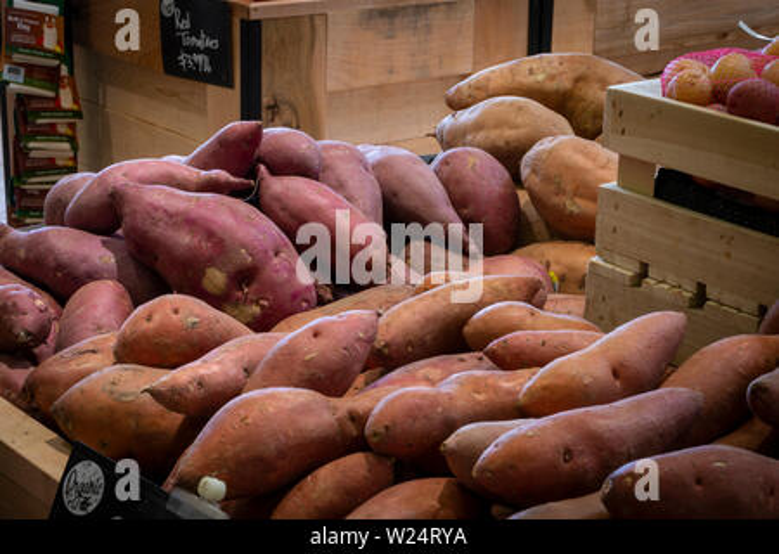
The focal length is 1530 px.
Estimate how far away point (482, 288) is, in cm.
142.9
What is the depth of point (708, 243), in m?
1.466
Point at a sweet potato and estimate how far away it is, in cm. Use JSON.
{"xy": [584, 445], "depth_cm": 120.4}
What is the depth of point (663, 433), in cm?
122.5
